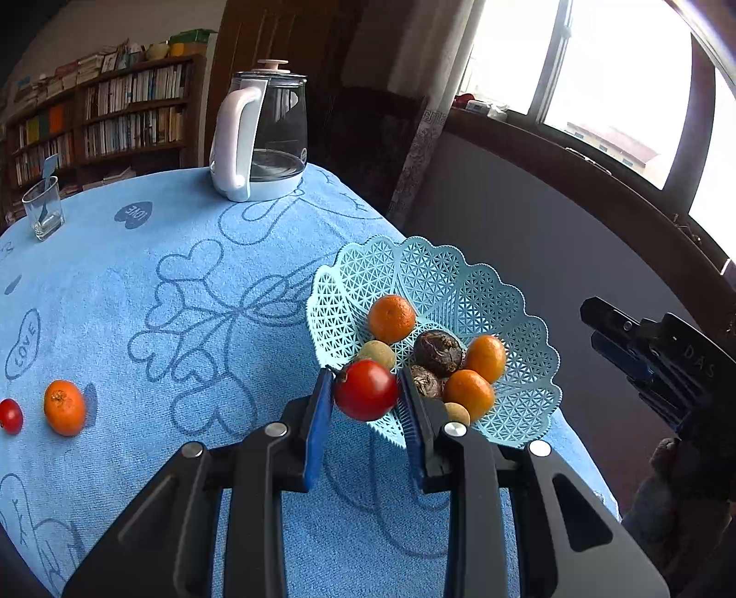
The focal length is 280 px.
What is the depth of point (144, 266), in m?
0.22
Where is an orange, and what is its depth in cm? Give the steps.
Pixel: (392, 318)
Opposite edges: (372, 333), (410, 304)
Size in pixels = sqrt((410 - 372)^2 + (333 - 304)^2) = 48 px
Physical size ≈ 3.8 cm
Distance from the camera = focal length * physical size / size in pixels = 280 * 3.8 / 48 = 22.2 cm
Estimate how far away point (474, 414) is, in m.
0.18
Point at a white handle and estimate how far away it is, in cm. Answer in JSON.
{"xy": [238, 113], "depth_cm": 23.3}
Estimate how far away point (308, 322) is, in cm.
16.6
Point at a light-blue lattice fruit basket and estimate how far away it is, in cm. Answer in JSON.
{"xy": [463, 300], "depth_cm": 27.9}
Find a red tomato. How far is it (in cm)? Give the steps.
Pixel: (366, 391)
Opposite edges: (344, 370), (387, 412)
Size in pixels = sqrt((387 - 344)^2 + (412 - 370)^2) = 60 px
Physical size ≈ 2.6 cm
Distance from the camera = focal length * physical size / size in pixels = 280 * 2.6 / 60 = 12.1 cm
